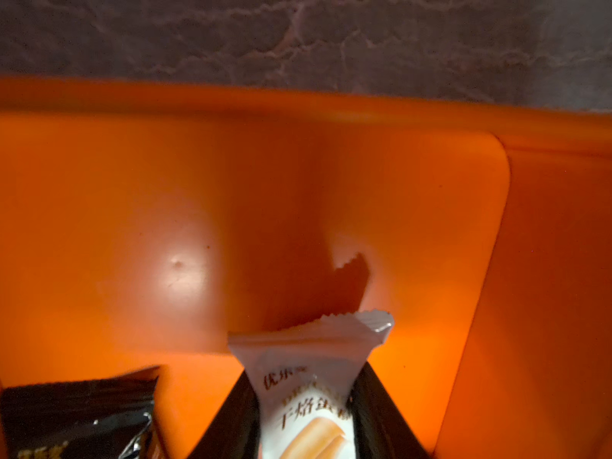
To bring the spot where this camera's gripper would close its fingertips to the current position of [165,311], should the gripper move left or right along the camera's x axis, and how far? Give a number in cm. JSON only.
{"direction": "left", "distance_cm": 5.1}

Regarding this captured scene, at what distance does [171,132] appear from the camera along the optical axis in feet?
0.244

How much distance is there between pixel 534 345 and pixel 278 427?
0.089m

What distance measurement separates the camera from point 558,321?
7.9 centimetres

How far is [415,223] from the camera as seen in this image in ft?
0.311

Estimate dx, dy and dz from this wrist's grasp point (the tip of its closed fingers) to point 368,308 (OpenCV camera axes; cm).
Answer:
(2.5, -2.0, 0.9)

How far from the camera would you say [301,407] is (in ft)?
0.270

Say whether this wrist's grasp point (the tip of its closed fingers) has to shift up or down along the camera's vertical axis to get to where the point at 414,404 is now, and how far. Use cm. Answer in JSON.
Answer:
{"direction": "down", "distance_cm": 3.1}

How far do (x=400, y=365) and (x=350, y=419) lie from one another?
4.4 cm

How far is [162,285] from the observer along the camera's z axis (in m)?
0.089

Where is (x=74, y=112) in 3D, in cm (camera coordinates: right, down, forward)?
(-6.3, -3.0, 7.0)

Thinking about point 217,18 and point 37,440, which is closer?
point 217,18

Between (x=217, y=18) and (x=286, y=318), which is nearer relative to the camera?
(x=217, y=18)

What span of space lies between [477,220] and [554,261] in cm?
2.5

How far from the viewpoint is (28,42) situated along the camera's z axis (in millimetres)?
66

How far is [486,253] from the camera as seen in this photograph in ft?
0.340

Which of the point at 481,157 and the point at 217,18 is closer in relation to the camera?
the point at 217,18

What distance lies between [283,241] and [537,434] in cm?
10.4

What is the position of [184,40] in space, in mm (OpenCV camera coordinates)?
(-33, -48, 70)

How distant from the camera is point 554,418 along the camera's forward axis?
80 mm

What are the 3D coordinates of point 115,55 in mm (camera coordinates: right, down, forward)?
(-51, -44, 69)

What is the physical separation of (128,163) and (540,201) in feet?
0.423

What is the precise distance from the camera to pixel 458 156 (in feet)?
0.291

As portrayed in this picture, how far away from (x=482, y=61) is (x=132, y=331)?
5.77 inches

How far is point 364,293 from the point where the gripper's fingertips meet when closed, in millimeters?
35
